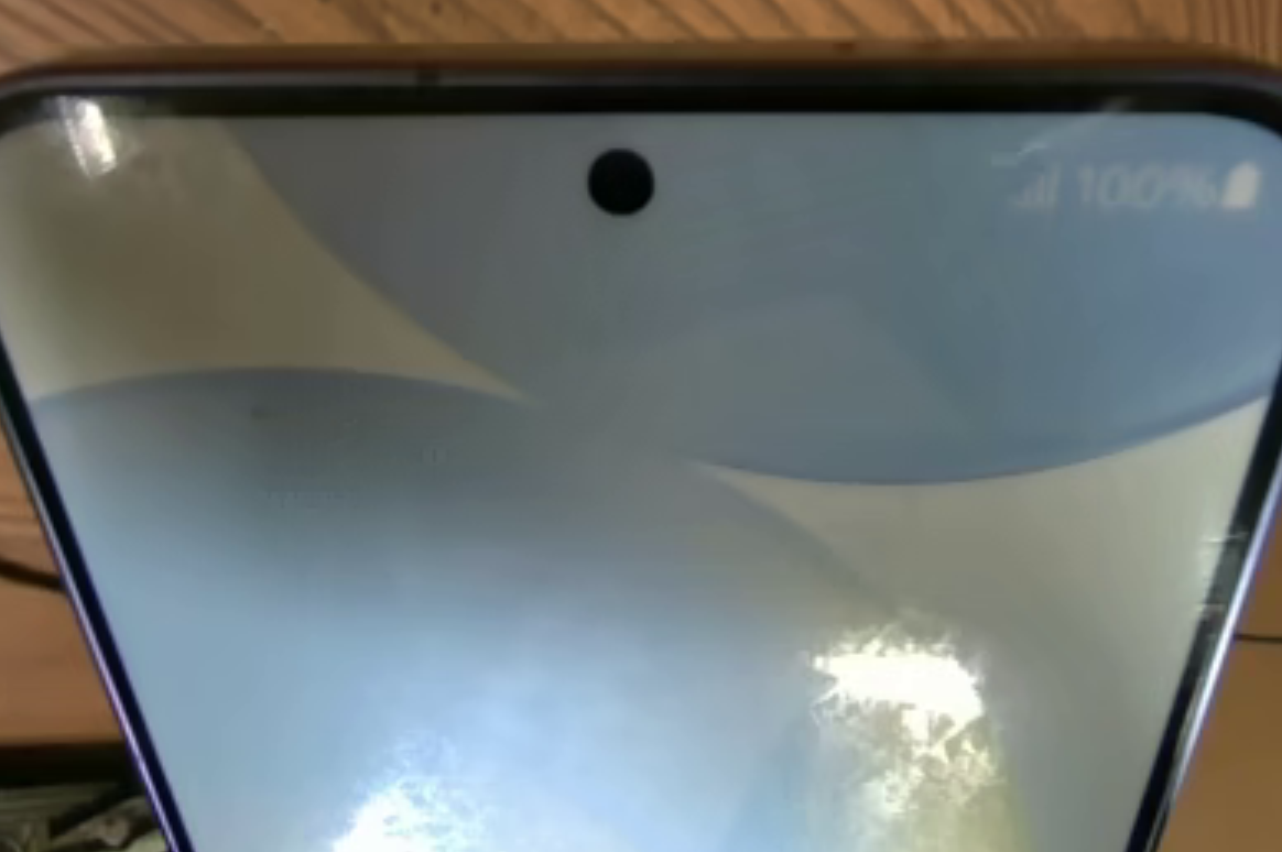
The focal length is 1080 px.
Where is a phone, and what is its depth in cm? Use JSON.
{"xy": [655, 421], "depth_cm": 6.3}
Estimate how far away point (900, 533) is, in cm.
6.6
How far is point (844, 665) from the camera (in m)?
0.072
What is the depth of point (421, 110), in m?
0.055
